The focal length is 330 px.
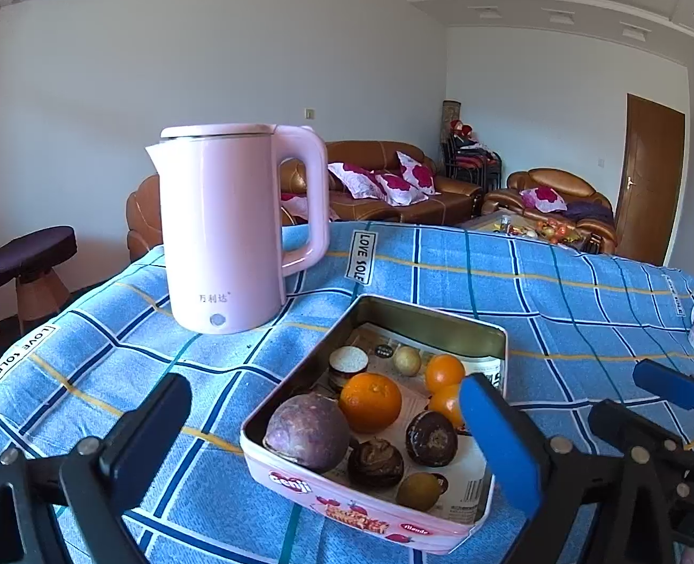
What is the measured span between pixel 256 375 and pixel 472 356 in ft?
0.675

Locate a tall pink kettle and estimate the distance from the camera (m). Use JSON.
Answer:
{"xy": [226, 228], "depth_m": 0.299}

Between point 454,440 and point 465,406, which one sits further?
point 454,440

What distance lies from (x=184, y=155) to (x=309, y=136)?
5.03 inches

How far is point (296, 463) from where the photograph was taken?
0.506ft

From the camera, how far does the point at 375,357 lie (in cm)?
30.5

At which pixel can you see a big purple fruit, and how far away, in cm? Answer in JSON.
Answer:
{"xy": [307, 433], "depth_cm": 15.9}

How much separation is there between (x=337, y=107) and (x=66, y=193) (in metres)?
2.378

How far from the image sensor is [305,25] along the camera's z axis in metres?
2.156

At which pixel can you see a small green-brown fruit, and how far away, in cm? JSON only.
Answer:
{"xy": [419, 491], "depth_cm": 16.6}

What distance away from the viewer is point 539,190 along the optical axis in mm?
3008

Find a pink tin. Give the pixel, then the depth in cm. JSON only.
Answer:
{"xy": [360, 511], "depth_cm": 14.4}

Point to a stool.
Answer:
(29, 254)

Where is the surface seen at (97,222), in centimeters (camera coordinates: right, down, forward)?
(-155.8, -38.2, 158.7)

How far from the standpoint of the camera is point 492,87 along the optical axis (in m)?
3.528

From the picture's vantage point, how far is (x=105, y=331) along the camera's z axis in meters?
0.272

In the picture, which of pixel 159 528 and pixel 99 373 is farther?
pixel 99 373

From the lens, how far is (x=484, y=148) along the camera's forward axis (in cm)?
363.9

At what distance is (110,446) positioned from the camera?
0.057m

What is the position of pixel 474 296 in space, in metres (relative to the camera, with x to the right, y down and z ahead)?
(0.170, 0.020, 0.412)

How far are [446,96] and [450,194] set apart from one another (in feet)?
6.613
